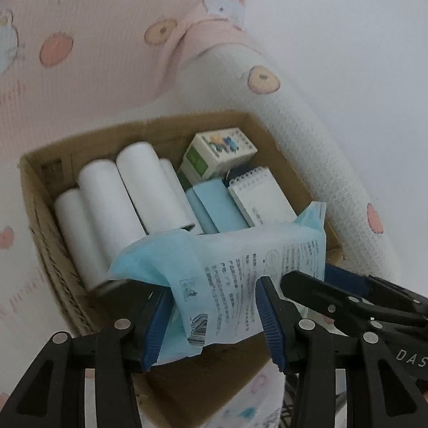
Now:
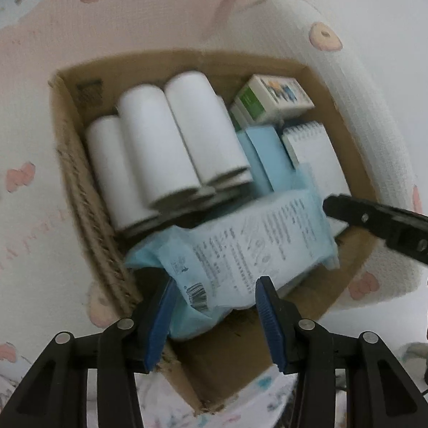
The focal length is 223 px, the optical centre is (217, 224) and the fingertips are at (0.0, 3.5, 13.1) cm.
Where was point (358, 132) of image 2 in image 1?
[304, 170]
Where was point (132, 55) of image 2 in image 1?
[84, 135]
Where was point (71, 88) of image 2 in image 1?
[36, 168]
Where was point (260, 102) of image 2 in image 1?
[203, 159]
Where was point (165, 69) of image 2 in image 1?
[114, 143]
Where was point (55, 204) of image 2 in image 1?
[34, 267]
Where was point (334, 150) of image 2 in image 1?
[282, 191]
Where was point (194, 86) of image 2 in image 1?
[139, 156]
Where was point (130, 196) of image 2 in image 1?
[94, 260]
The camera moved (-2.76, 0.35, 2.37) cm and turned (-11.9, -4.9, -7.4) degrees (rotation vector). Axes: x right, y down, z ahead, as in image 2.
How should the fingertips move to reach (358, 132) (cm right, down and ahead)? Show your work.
In image 1: (304, 170)
Lens distortion: too large to triangulate
Estimated depth ≈ 21.6 cm
Right of the camera ≈ 17.2 cm
Down from the camera ≈ -11.3 cm
Offset = (right, down, depth) − fingertips = (17.2, -11.3, 21.6) − (0.0, 3.5, 13.1) = (17.2, -14.8, 8.5) cm
If I closed now, would that point be between the fingertips? no
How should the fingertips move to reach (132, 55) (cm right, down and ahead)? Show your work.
In image 1: (84, 135)
Lens distortion: too large to triangulate
Estimated depth ≈ 12.1 cm
Right of the camera ≈ -6.3 cm
Down from the camera ≈ -12.5 cm
Offset = (right, down, depth) − fingertips = (-6.3, -12.5, 12.1) − (0.0, 3.5, 13.1) = (-6.3, -16.0, -1.0) cm
If I closed now, would that point be between the fingertips? no
